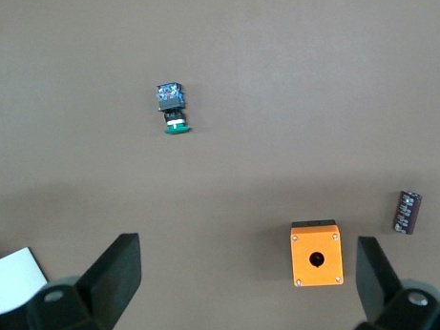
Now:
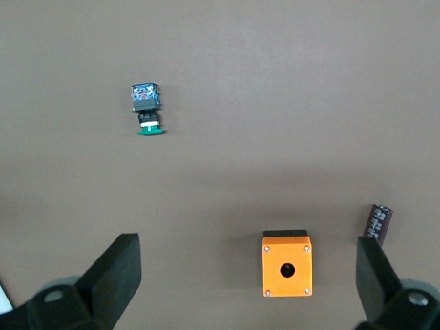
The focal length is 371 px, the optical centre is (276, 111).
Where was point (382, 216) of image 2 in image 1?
[411, 202]
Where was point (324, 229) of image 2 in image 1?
[352, 217]
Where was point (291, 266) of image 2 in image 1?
[320, 255]
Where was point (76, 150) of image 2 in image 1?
[109, 151]
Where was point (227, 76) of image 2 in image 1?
[247, 72]
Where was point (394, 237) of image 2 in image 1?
[424, 224]
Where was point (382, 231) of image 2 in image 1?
[411, 217]
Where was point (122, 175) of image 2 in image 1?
[153, 174]
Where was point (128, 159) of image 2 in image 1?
[157, 158]
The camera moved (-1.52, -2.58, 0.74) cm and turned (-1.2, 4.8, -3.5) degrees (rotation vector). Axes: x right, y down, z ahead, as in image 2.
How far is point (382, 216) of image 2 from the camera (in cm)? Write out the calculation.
Match in image 1: (411, 202)
Lens distortion: small
Without the rotation = (411, 202) rotated by (1.2, -4.8, 3.5) degrees = (371, 198)
Shift in y = 198 - 216 = -18 px
Pixels from centre = 198 - 111 = 87 px
Depth = (focal length * move down - pixels from centre * move ahead) / shift = (371 * (-2.58) - 87 * 0.74) / (-18) = (-957.18 - 64.38) / (-18) = -1021.56 / (-18) = 56.8 cm
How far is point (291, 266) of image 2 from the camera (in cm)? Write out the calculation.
Match in image 1: (320, 255)
Lens distortion: small
Without the rotation = (320, 255) rotated by (1.2, -4.8, 3.5) degrees = (280, 247)
Shift in y = 247 - 266 = -19 px
Pixels from centre = 247 - 111 = 136 px
Depth = (focal length * move down - pixels from centre * move ahead) / shift = (371 * (-2.58) - 136 * 0.74) / (-19) = (-957.18 - 100.64) / (-19) = -1057.82 / (-19) = 55.7 cm
